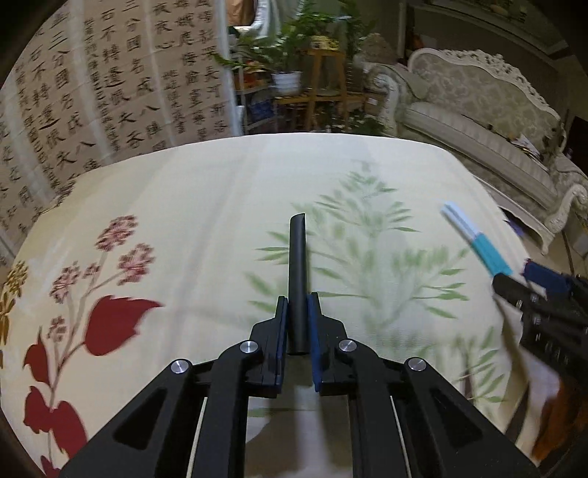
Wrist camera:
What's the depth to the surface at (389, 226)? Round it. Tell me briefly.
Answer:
The depth at the surface at (389, 226) is 18 cm.
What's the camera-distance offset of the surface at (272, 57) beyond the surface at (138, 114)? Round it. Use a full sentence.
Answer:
Compared with the surface at (138, 114), the surface at (272, 57) is farther from the lens by 30 cm.
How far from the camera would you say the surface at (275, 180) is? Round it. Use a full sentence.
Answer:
The range from the camera to the surface at (275, 180) is 22 cm.
